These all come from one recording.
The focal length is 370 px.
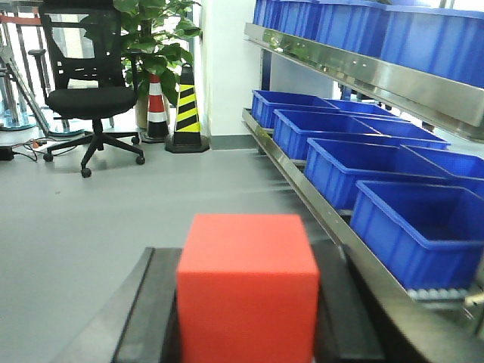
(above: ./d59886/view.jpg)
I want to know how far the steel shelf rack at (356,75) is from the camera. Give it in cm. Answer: approx. 116.5 cm
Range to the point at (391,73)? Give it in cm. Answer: approx. 101.0 cm
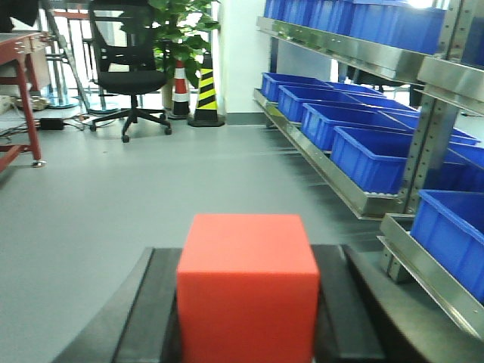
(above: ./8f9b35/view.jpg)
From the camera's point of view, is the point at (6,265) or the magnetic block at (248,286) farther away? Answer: the point at (6,265)
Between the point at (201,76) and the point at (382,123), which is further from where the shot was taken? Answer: the point at (201,76)
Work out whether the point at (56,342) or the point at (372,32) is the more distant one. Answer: the point at (372,32)
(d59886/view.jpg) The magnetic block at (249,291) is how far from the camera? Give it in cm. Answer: approx. 8.4 cm
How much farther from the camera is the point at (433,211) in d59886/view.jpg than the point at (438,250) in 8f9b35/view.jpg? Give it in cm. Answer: 25.1 cm
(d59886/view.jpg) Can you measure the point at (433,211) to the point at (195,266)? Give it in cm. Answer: approx. 148.5 cm
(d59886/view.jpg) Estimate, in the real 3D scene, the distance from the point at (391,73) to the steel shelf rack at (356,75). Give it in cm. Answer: approx. 16.6 cm
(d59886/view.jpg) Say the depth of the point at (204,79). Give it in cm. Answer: approx. 297.6 cm
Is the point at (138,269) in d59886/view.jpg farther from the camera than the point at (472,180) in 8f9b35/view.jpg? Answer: no
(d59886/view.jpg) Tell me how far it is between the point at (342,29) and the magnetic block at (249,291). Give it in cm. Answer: approx. 133.6 cm
